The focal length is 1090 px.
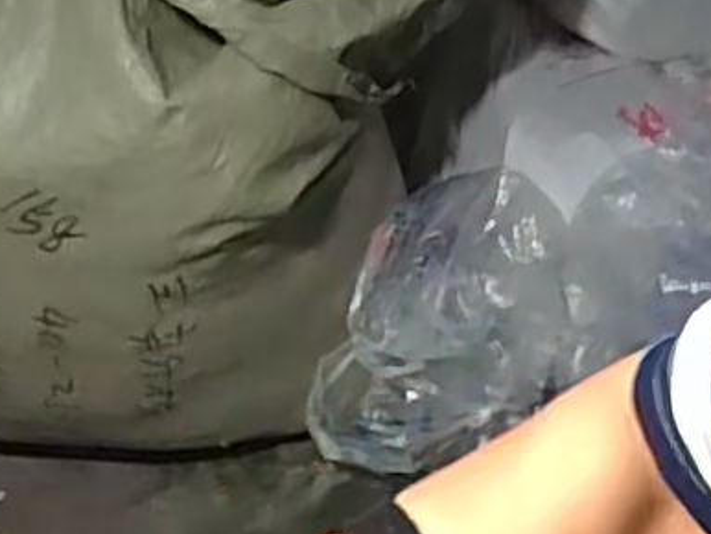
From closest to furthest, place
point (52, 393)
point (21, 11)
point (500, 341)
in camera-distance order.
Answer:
1. point (21, 11)
2. point (52, 393)
3. point (500, 341)

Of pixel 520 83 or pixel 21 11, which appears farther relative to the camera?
pixel 520 83

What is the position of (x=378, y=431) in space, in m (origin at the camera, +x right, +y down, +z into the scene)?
(0.025, 0.168, 1.124)

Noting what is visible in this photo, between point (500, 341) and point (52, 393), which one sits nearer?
point (52, 393)

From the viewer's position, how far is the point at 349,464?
1188mm

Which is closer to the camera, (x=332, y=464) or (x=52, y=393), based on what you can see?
(x=52, y=393)

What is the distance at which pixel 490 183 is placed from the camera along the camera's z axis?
45.68 inches

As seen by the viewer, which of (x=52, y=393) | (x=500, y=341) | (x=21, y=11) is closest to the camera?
(x=21, y=11)

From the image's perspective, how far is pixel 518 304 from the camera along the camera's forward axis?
3.887 ft

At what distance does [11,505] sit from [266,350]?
13.39 inches

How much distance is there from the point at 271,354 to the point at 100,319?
0.19 m

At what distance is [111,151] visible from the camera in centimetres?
86.4

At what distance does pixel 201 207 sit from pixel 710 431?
2.095ft

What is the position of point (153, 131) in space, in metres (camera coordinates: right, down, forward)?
(-0.156, -0.106, 0.860)

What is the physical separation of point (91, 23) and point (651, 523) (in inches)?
26.32

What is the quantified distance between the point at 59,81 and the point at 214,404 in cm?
37.5

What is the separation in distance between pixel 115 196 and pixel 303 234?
19.8 cm

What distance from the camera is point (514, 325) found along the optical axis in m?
1.18

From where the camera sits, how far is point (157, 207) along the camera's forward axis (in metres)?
0.90

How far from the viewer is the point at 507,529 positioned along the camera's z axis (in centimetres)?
33.1

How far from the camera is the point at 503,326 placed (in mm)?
1174

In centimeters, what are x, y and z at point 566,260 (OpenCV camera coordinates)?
(23.4, -0.7, 119.2)

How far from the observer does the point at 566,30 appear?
1460mm
